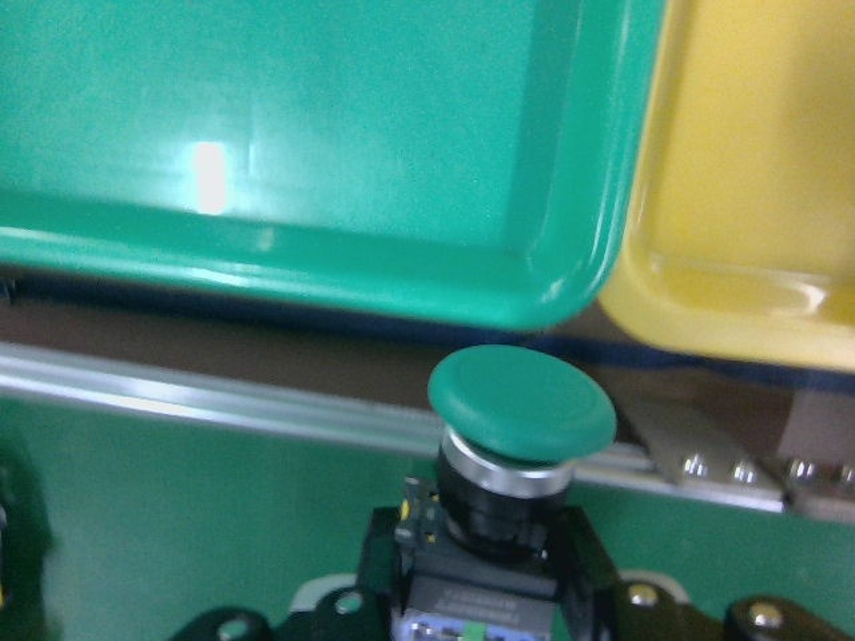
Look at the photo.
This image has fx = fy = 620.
(1) Give the along-axis distance from the fingertip plane to the green tray @ 402,156.
A: 3.8 inches B: 2.6 inches
Solution: B
(2) How much space is there between your fingertips and the green cap @ 521,403?
A: 0.6 inches B: 1.8 inches C: 1.0 inches
Solution: B
(3) In the left-right direction, how far is the green tray @ 402,156 from the fingers?
A: 0.8 inches left B: 0.8 inches right
Solution: A
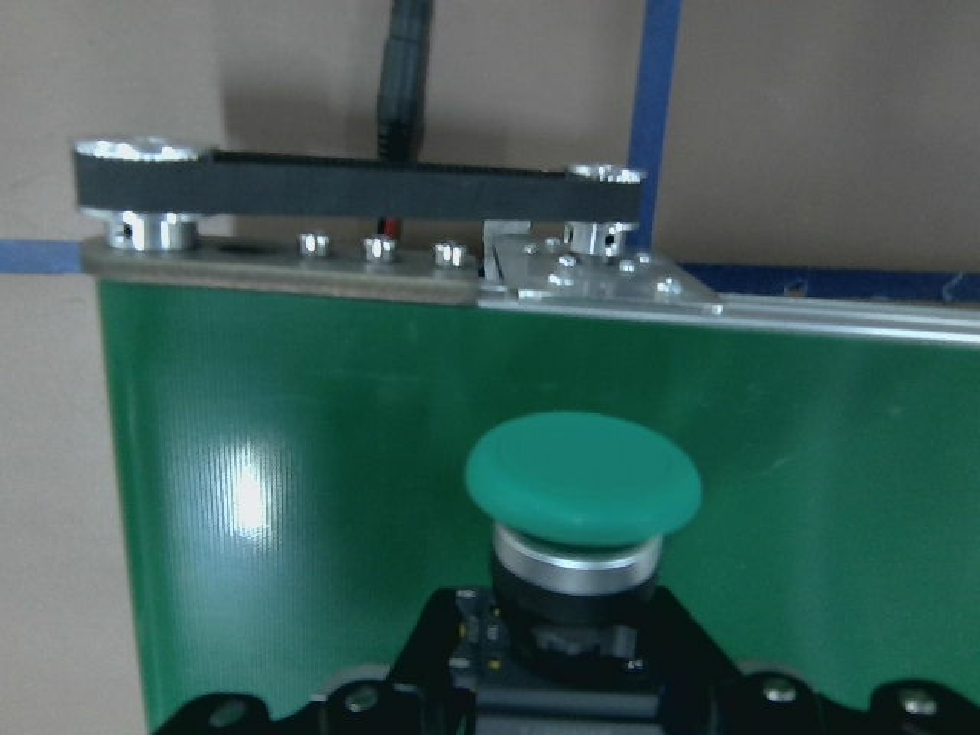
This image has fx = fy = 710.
(4) How much space is there between your fingertips and the green cap @ 570,478?
A: 1.3 inches B: 2.1 inches
Solution: B
